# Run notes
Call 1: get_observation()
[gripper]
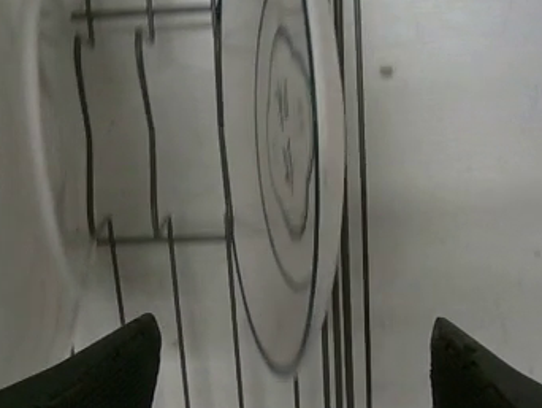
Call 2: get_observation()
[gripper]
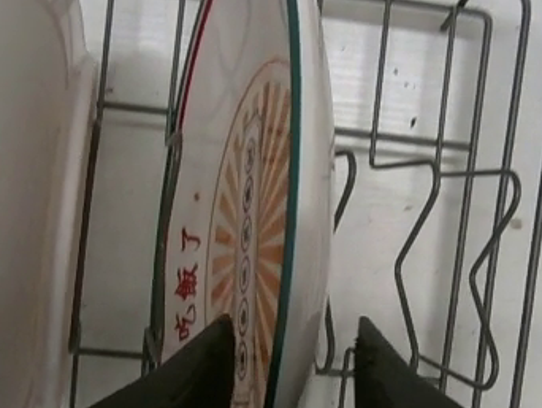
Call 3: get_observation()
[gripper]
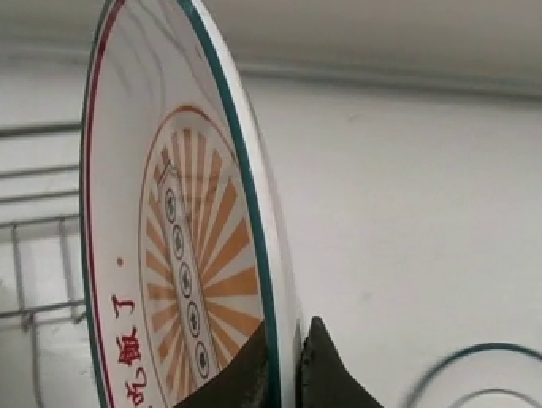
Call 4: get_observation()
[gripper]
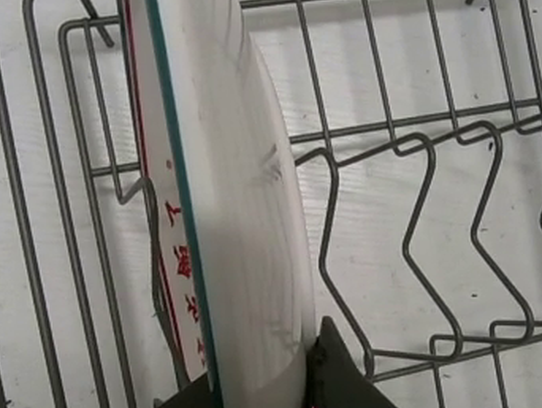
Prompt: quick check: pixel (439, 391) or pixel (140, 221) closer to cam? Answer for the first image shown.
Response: pixel (439, 391)

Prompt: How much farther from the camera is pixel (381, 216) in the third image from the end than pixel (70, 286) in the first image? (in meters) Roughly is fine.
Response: 0.10 meters

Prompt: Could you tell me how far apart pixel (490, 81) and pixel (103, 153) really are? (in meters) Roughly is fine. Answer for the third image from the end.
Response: around 0.19 meters

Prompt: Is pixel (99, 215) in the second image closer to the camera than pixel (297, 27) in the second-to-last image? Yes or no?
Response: yes

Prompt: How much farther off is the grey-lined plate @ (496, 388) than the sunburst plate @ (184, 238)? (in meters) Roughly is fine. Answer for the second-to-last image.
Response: around 0.26 meters

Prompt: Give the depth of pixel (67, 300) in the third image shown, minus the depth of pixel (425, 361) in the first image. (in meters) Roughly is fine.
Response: 0.11 meters

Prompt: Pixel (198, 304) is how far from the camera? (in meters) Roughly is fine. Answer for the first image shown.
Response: around 0.35 meters

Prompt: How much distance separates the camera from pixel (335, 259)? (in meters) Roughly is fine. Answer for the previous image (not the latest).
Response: around 0.49 meters

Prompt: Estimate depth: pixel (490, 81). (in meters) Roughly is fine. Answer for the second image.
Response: around 0.30 meters

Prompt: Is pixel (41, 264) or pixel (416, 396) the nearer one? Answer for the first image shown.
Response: pixel (41, 264)

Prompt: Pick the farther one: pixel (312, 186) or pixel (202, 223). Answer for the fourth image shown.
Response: pixel (312, 186)

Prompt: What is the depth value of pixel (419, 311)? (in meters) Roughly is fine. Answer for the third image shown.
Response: around 0.48 meters

